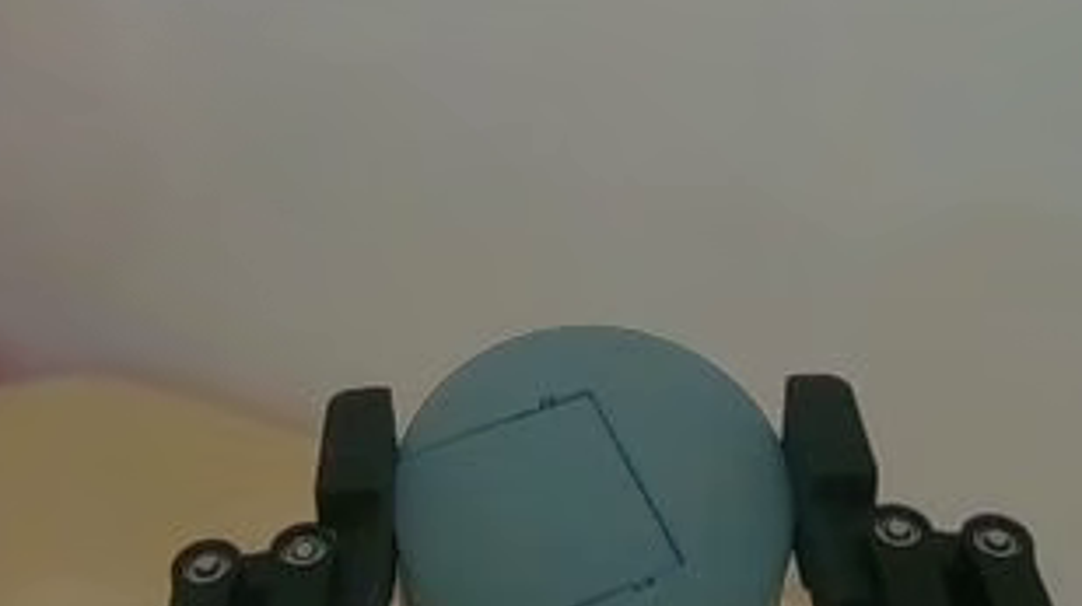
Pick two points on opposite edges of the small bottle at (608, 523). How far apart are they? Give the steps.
Physical span ≈ 4.6 cm
Edge pixels: (397, 529), (792, 518)
Apparent span = √((792 - 397)² + (529 - 518)²) = 395 px
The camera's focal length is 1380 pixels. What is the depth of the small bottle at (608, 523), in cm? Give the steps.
Depth = focal length · physical span / apparent span = 1380 · 4.6 / 395 = 16.1 cm
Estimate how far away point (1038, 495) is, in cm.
34.0
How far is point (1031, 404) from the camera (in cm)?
33.0
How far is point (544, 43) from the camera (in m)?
0.332
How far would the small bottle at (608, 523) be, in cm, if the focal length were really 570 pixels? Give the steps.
Depth = focal length · physical span / apparent span = 570 · 4.6 / 395 = 6.6 cm
